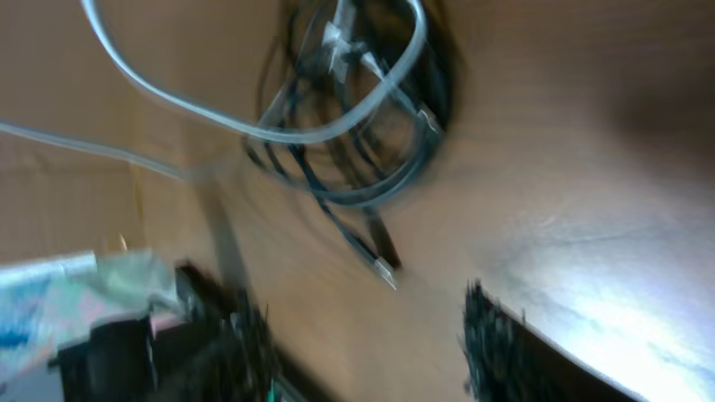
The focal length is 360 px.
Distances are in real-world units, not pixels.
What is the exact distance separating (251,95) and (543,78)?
266 mm

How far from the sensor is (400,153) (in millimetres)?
212

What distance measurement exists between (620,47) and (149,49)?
680 millimetres

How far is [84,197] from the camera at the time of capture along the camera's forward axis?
793 millimetres

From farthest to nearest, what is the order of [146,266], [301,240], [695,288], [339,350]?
[146,266], [301,240], [339,350], [695,288]

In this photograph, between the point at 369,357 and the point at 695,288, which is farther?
the point at 369,357

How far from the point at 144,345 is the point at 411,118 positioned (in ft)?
1.257

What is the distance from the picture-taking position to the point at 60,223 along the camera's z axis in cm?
77.2

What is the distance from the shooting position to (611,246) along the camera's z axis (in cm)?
13.7

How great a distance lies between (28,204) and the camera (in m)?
0.734

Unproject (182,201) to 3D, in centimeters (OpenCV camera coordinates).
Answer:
(-27.0, 0.3, 56.8)

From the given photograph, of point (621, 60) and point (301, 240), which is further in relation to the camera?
point (301, 240)

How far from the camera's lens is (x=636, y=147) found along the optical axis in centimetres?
12.8

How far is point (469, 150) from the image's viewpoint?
17.8 cm

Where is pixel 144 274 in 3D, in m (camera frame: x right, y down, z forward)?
(-0.517, 0.184, 0.888)

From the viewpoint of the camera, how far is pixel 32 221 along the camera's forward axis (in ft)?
2.433

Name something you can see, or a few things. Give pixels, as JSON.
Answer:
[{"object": "white cable", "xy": [202, 111]}, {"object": "black wires", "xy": [358, 168]}]

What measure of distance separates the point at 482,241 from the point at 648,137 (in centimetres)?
8.0
